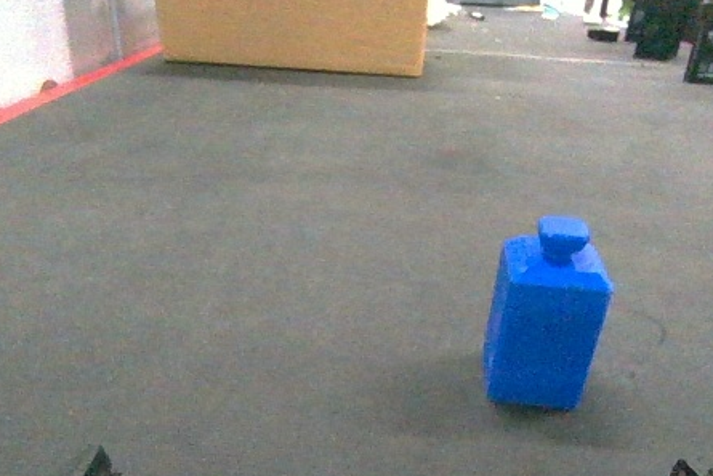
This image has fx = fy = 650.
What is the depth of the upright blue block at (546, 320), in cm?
31.7
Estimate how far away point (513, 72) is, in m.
1.218
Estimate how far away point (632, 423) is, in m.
0.317
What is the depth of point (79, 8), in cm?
102.9
